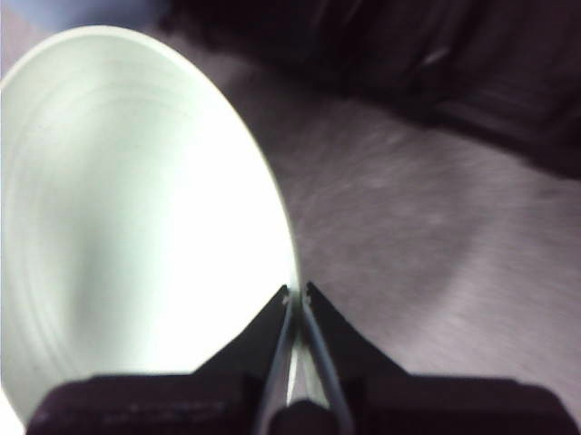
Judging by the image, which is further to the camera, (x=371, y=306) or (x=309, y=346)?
(x=371, y=306)

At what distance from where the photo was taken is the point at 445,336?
0.728ft

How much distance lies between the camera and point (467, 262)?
22.0cm

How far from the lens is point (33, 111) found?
184 millimetres

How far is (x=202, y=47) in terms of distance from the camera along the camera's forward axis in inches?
11.55

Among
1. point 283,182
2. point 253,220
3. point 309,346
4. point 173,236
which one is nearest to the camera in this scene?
point 309,346

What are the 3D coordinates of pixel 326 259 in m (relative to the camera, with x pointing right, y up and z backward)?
(0.018, -0.027, -0.250)

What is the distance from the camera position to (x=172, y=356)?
18.9 cm

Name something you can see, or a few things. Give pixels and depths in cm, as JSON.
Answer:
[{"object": "plate", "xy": [137, 208], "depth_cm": 19.9}]

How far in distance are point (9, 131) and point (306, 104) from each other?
159 mm

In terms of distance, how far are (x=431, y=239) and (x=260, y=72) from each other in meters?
0.155

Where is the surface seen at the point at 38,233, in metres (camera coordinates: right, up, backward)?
(-0.131, -0.009, -0.209)

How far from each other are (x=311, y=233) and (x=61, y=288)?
5.50 inches

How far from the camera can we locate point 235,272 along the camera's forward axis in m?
0.172

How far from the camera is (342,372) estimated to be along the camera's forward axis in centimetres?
8.0

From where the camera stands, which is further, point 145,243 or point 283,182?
point 283,182

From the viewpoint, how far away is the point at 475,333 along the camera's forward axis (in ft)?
0.710
